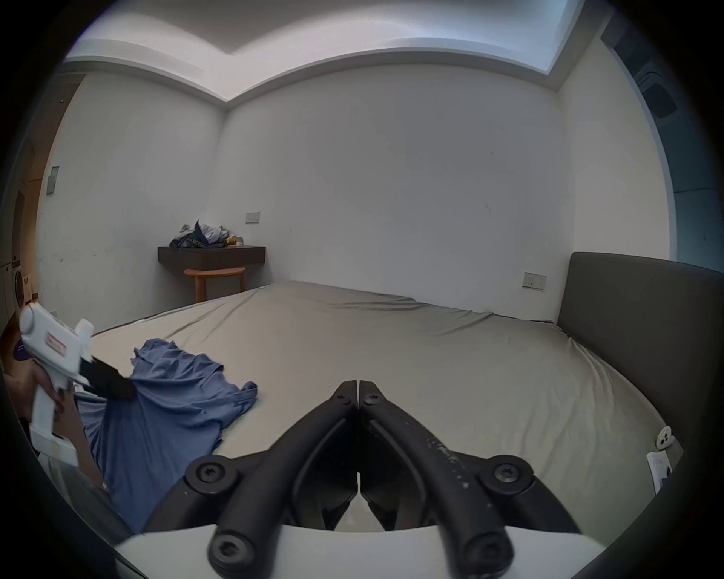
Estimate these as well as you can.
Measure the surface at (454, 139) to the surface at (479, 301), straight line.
107.4 cm
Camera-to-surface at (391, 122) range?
117.6 cm
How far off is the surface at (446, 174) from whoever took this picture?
115.5 cm
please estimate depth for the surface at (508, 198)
105.8 cm
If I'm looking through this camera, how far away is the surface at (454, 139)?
108.3 cm
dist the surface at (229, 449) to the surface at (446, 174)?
154.5 cm
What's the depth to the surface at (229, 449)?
25.1 cm
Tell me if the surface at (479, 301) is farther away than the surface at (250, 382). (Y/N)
Y
